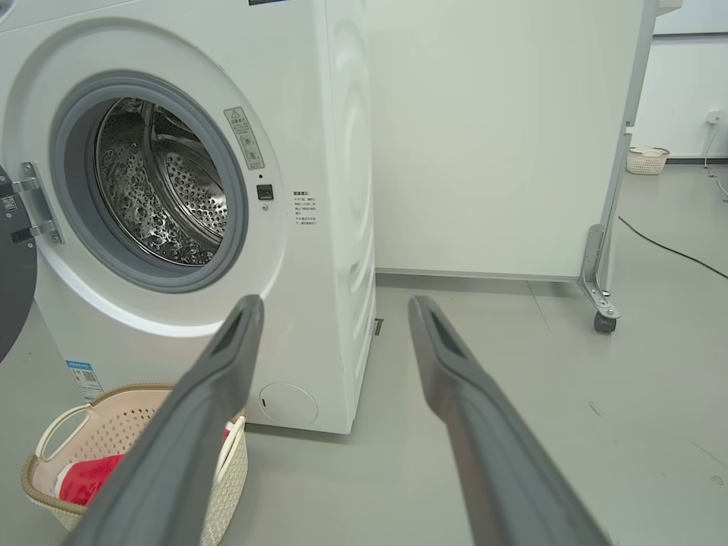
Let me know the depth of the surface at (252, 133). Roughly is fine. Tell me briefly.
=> The surface at (252, 133) is at a depth of 47 centimeters.
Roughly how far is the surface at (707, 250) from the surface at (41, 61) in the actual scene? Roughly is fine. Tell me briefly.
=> The distance from the surface at (707, 250) to the surface at (41, 61) is 193 centimeters.
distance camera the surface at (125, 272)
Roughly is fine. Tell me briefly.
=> The distance between the lens and the surface at (125, 272) is 58 centimeters.
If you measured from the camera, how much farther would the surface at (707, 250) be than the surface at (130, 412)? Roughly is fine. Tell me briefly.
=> The range offset of the surface at (707, 250) beyond the surface at (130, 412) is 85 centimeters.
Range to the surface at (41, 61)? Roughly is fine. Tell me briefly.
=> The surface at (41, 61) appears at a camera distance of 46 centimeters.
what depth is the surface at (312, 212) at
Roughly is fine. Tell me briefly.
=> The distance from the camera to the surface at (312, 212) is 48 centimeters.
